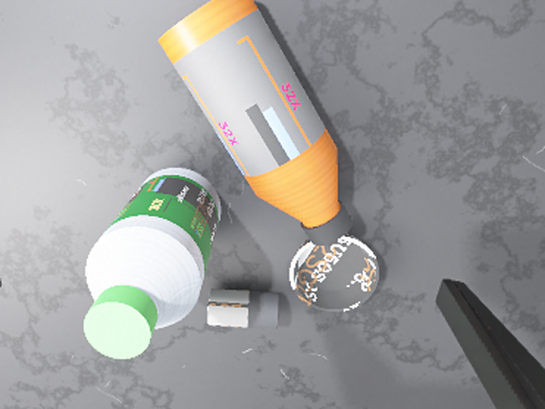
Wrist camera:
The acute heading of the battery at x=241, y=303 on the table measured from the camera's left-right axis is 2°.
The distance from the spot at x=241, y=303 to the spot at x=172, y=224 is 11 cm.
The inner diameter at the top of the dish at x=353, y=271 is 6 cm.
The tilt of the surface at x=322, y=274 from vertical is 90°.
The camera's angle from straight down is 23°.
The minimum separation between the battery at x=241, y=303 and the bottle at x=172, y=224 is 3 cm.
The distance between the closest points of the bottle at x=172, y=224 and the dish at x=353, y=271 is 6 cm.
